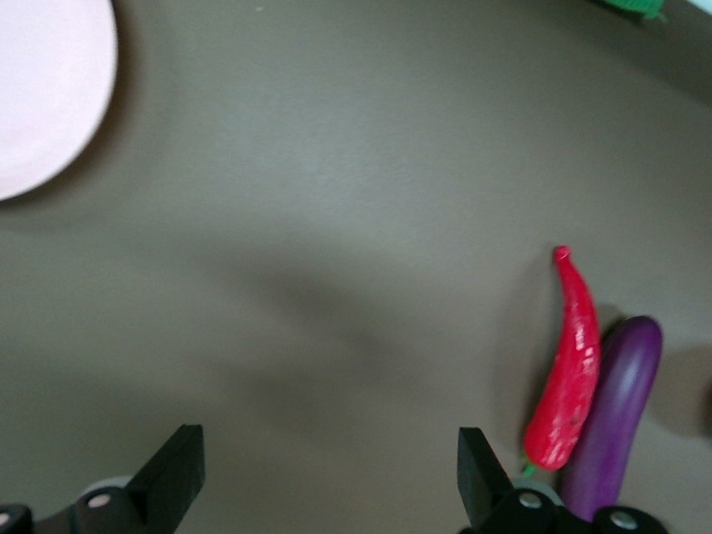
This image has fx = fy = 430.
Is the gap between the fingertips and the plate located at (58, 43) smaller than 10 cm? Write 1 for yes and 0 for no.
0
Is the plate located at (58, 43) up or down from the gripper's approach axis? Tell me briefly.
Go up.
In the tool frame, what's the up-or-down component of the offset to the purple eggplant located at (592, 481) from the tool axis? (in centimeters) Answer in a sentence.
Seen from the wrist camera, the purple eggplant sits off the gripper axis vertically, at 9.9 cm down.
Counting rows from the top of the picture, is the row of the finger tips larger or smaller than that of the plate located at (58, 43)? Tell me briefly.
The row number is larger for the finger tips.
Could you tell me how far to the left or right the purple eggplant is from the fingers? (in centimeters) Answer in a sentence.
The horizontal offset in the image from the tool tip to the purple eggplant is 17.6 cm right.
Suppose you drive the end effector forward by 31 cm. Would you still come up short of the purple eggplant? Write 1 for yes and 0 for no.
0
